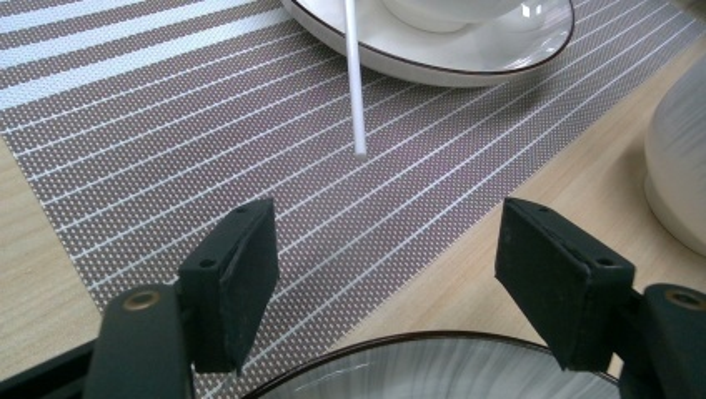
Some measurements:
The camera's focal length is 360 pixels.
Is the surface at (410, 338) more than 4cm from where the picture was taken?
Yes.
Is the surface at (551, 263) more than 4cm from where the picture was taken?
Yes.
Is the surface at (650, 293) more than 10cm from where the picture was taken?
No.
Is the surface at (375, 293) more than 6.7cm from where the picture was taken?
Yes.
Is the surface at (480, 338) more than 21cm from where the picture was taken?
No.
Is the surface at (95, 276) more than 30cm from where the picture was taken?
No.
